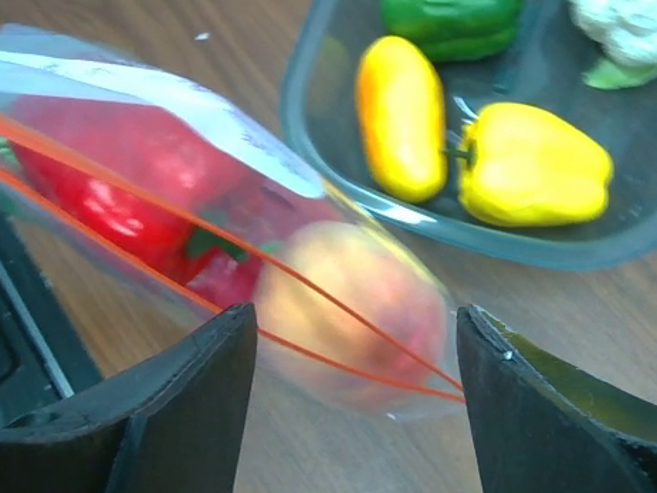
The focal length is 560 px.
(1) Estimate depth: the spot at pixel (529,488). Reply in plain English.
Solution: I'd say 84 mm.
(2) Camera distance of the spot at pixel (331,70)? Reply in plain English.
Solution: That's 372 mm.
(3) If I'm looking through this camera, how far away is the spot at pixel (493,30)? Reply in plain English.
Solution: It's roughly 358 mm from the lens.
(4) Does the spot at pixel (100,411) fall at a range of less than 30 mm from the camera?
Solution: No.
